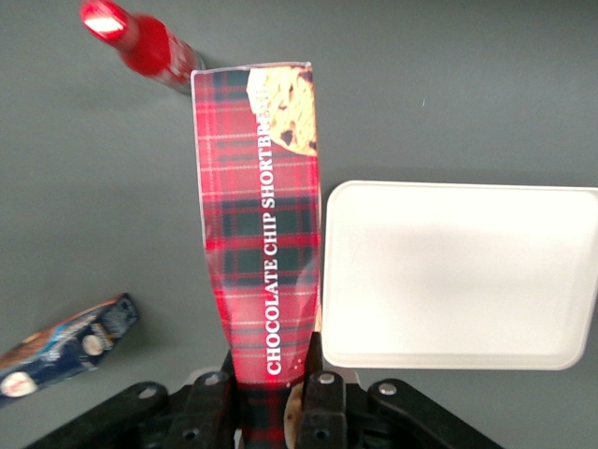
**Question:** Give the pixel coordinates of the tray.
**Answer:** (457, 271)

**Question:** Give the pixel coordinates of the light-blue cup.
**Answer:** not found

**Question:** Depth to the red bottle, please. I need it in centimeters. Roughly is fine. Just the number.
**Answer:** 30

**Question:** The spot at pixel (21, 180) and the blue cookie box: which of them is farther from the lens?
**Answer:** spot at pixel (21, 180)

